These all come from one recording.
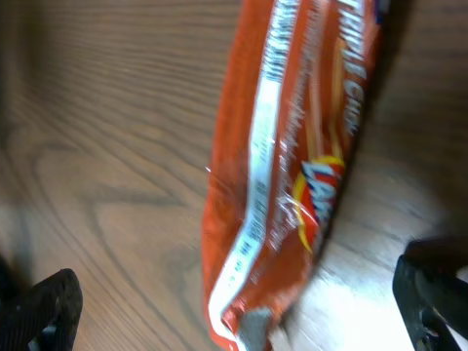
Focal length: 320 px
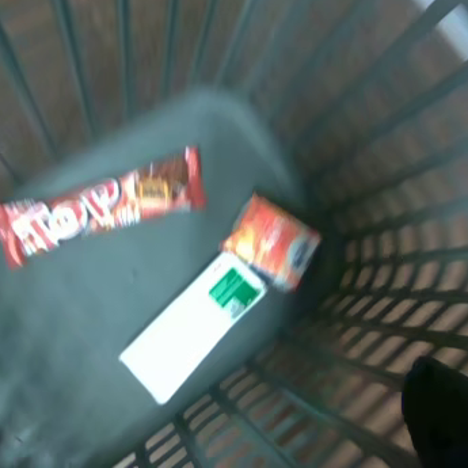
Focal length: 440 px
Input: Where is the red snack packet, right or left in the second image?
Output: Left
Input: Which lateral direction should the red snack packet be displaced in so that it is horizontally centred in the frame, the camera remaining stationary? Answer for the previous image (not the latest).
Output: Left
